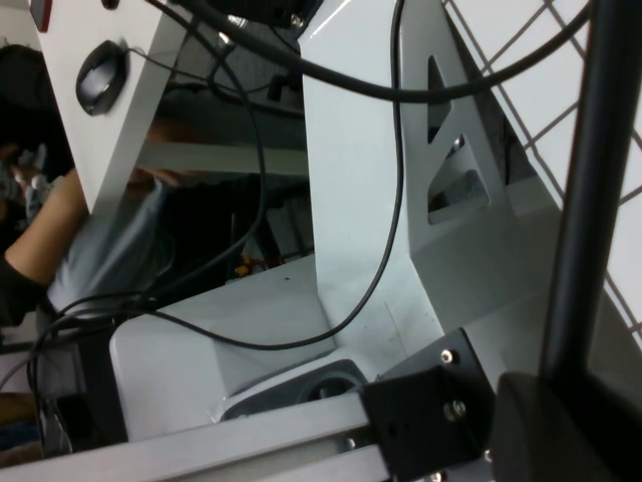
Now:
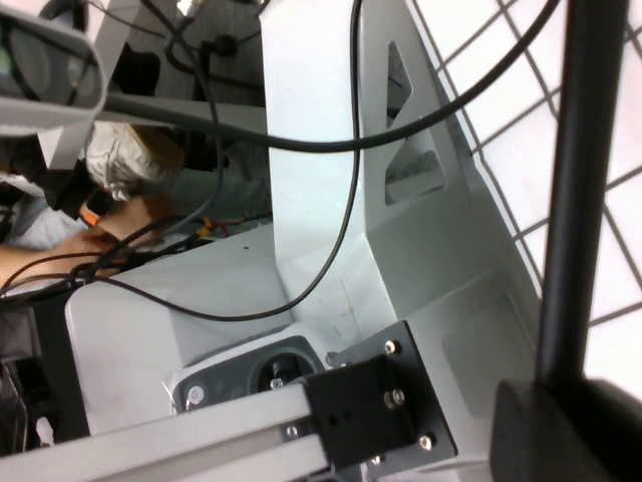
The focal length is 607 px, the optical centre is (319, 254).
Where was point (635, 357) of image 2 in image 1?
out of view
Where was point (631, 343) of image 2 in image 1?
out of view
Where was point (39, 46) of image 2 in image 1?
moved
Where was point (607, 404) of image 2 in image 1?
on the gripper
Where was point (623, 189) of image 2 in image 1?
out of view
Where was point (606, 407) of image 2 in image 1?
on the gripper
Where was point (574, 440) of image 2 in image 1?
on the gripper
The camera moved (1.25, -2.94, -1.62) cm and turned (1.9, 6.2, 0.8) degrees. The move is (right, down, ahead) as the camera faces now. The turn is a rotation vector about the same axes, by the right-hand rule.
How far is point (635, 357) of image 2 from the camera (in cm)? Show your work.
Match in image 1: out of view, so can't triangulate
Estimated depth ≈ 28.0 cm
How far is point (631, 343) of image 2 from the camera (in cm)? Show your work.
Match in image 1: out of view, so can't triangulate
Estimated depth ≈ 28.1 cm
